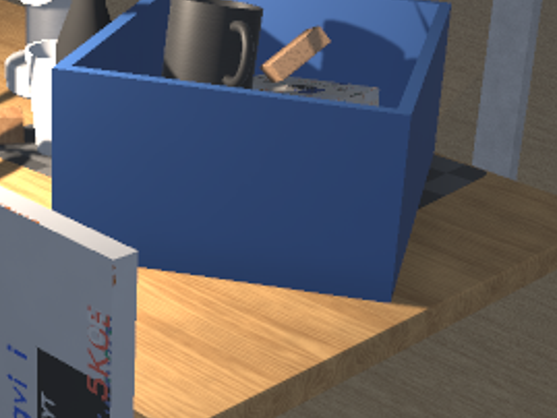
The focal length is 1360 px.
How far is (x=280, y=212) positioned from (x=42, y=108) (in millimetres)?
366

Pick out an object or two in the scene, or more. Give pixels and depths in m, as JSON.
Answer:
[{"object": "cube", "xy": [7, 125], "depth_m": 1.439}, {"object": "box", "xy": [295, 54], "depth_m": 1.377}, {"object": "mug", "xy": [212, 40], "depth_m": 1.241}]

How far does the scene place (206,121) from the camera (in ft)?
3.70

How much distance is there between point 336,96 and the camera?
53.27 inches

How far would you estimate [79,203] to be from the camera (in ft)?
3.87

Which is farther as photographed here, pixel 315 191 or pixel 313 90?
pixel 313 90

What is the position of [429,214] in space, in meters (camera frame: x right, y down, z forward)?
(0.151, 0.005, 1.349)

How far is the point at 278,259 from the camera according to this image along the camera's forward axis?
1.16m

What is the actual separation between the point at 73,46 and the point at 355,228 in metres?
0.35

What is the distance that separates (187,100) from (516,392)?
1540 mm

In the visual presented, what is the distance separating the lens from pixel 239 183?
45.01 inches

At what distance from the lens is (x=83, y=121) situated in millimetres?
1151

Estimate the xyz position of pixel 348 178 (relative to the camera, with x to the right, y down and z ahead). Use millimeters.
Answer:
(58, -25, 1122)

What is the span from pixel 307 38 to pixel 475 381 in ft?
4.28

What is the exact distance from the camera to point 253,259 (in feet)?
3.83

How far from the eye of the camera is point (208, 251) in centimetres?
117.3
